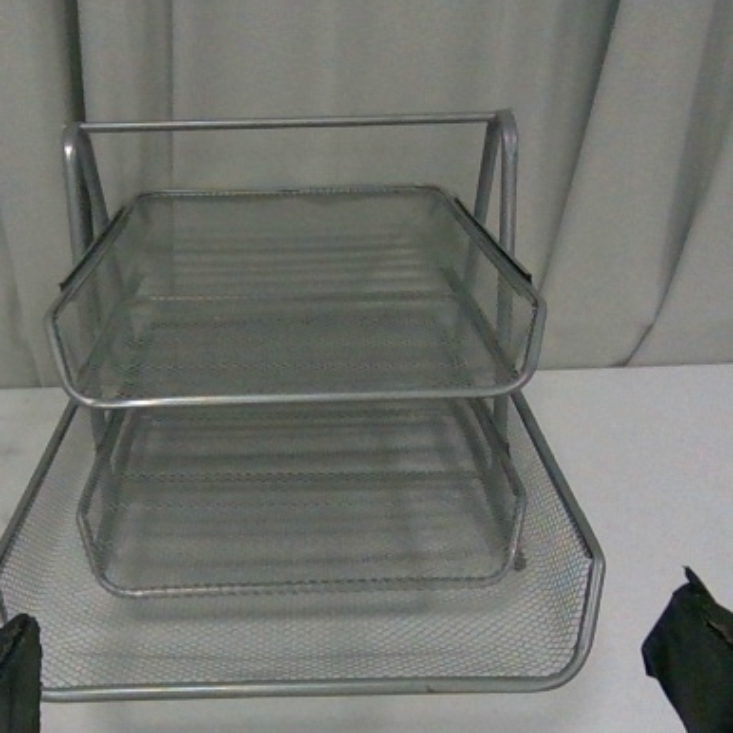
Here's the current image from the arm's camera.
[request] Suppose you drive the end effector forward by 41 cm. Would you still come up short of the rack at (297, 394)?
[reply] nope
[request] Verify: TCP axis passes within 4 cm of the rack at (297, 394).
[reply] nope
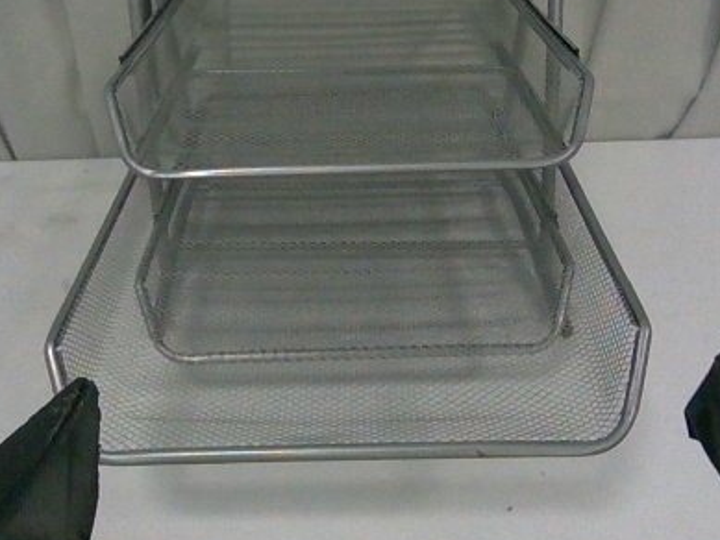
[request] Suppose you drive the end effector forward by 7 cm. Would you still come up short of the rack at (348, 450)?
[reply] yep
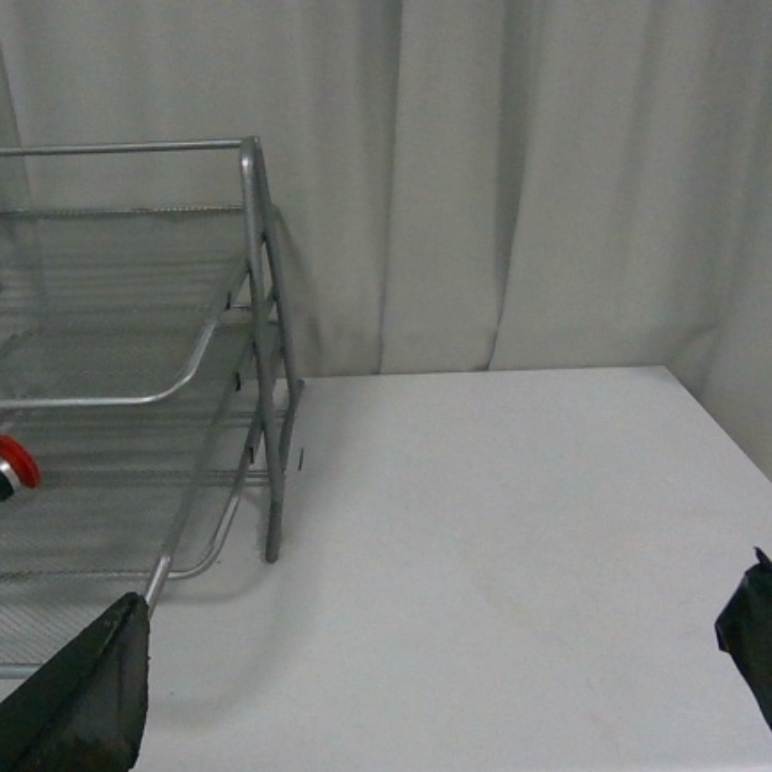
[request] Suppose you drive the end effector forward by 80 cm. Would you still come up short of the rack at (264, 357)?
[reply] nope
